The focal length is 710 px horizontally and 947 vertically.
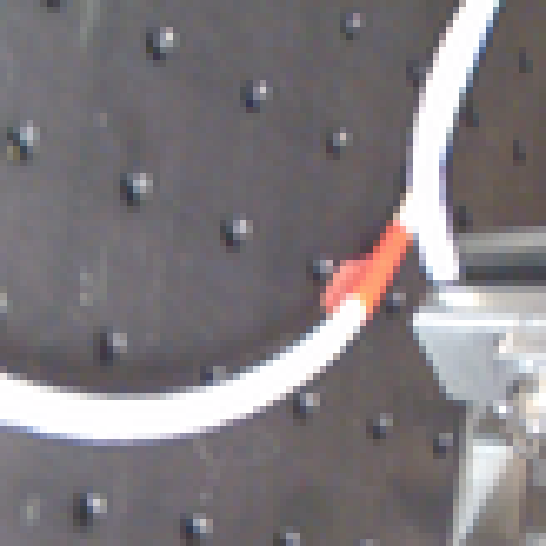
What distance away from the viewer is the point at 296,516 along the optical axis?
0.16 meters

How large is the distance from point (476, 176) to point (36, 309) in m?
0.13

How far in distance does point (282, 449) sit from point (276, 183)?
46 mm

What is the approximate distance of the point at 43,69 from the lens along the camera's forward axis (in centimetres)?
13.1

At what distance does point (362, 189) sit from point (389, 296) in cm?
2.3

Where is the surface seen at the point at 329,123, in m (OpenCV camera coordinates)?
(0.014, -0.027, 0.171)

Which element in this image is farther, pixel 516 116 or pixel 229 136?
pixel 516 116

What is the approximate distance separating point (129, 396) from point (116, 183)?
32 mm

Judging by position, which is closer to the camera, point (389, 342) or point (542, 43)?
point (389, 342)

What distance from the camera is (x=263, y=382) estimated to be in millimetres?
145

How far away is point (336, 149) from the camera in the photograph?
6.86 inches

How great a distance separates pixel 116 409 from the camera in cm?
12.9

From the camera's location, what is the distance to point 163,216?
0.14 metres

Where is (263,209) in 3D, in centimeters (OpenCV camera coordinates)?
(-0.2, -1.1, 15.9)

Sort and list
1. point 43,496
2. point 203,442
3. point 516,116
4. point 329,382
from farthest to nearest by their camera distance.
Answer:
point 516,116, point 329,382, point 203,442, point 43,496

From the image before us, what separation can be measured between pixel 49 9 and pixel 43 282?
40 mm

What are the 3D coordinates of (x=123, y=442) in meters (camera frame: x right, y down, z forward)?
(-0.030, 0.025, 0.137)

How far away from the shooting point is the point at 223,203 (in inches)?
6.02

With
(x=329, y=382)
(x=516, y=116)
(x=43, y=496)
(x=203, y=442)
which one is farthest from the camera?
(x=516, y=116)

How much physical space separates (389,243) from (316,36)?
0.04 m

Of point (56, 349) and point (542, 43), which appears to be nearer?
point (56, 349)

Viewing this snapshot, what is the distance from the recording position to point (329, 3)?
173mm

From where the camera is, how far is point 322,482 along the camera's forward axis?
0.17m
